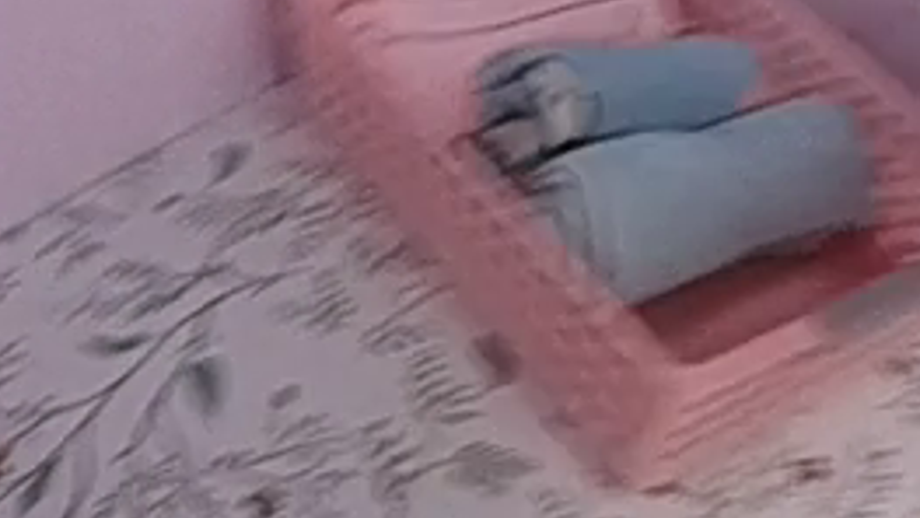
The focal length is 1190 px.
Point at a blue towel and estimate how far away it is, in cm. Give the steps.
Position in the image: (673, 204)
Edge pixels: (682, 131), (727, 264)
Apparent size = sqrt((727 - 682)^2 + (264 - 131)^2) = 140 px
Real size: about 6.0 cm
Distance from the camera = focal length * real size / apparent size = 1190 * 6.0 / 140 = 51.0 cm
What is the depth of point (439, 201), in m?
0.47
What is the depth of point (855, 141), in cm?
53.0
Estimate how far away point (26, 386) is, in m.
0.44
